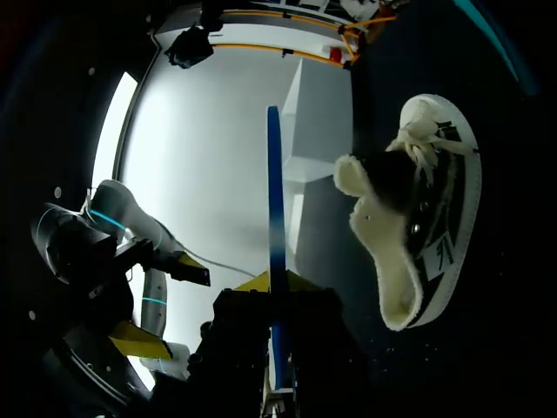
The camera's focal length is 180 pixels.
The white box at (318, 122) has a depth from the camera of 370 millimeters.
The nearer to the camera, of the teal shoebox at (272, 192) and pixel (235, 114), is the teal shoebox at (272, 192).
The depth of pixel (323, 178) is 569 millimeters.
